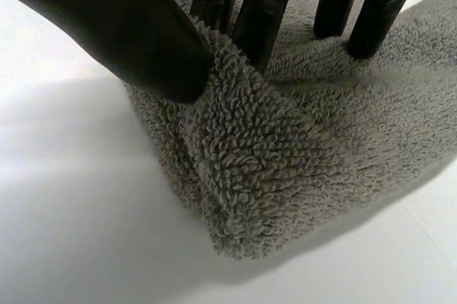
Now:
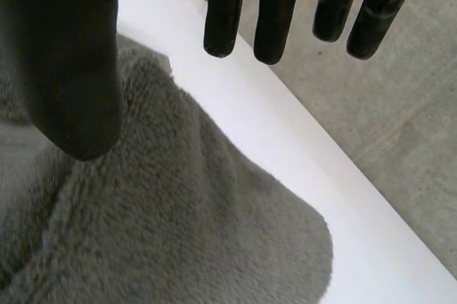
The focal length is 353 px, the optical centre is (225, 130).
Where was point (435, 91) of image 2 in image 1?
out of view
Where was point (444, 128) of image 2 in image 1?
out of view
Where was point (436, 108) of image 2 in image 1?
out of view
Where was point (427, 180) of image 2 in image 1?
out of view
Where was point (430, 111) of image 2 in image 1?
out of view
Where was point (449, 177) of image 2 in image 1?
out of view
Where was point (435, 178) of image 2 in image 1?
out of view
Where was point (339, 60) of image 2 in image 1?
out of view
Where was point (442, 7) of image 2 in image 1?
out of view
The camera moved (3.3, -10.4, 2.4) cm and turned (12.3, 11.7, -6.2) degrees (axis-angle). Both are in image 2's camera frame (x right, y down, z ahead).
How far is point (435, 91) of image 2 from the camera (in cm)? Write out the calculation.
Match in image 1: out of view, so can't triangulate
Depth by eye ≈ 58.8 cm
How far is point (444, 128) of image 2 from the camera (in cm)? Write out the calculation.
Match in image 1: out of view, so can't triangulate
Depth by eye ≈ 57.7 cm
